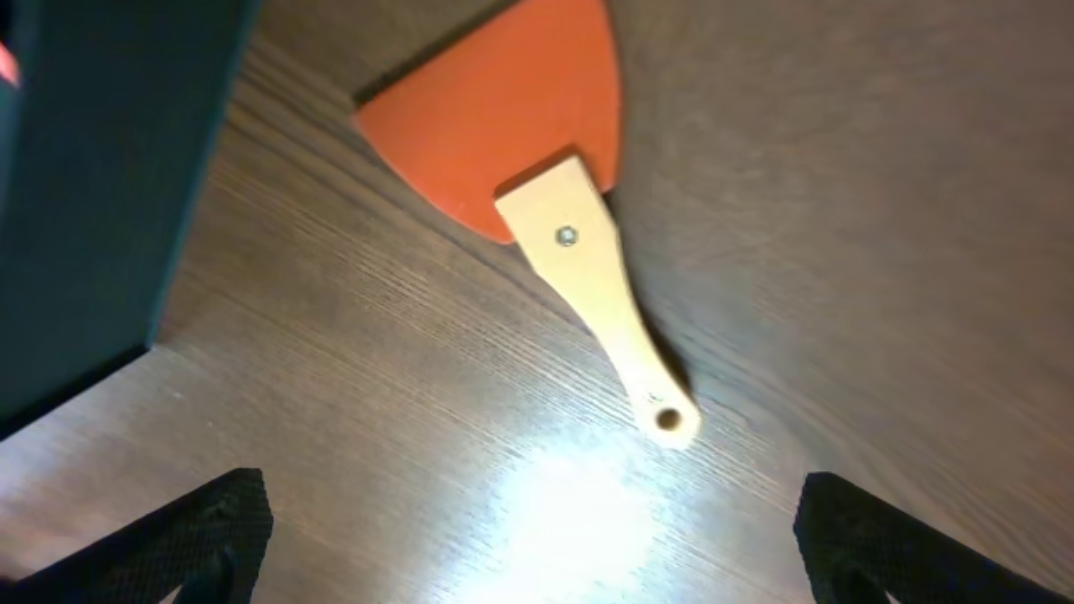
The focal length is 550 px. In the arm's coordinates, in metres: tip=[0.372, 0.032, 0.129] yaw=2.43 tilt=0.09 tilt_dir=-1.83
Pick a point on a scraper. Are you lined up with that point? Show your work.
Scraper: pixel (563, 218)
Spot straight below the gripper: (546, 283)
Offset right in the picture ≈ 0.006 m
Offset up in the picture ≈ 0.025 m
Picture right, in the arm's axes = (cos(yaw), sin(yaw)) = (cos(2.43), sin(2.43)) = (-0.757, 0.653)
Picture up, in the arm's axes = (-sin(yaw), cos(yaw)) = (-0.653, -0.757)
Move = offset right × picture right + offset up × picture up = 0.006 × (-0.757, 0.653) + 0.025 × (-0.653, -0.757) = (-0.021, -0.015) m
Target = tip + move = (0.372, 0.032) + (-0.021, -0.015) = (0.351, 0.017) m
Distance to move = √((-0.021)² + (-0.015)²) = 0.026 m
Lined up (within 0.02 m)? 0.026 ≥ 0.02, so no
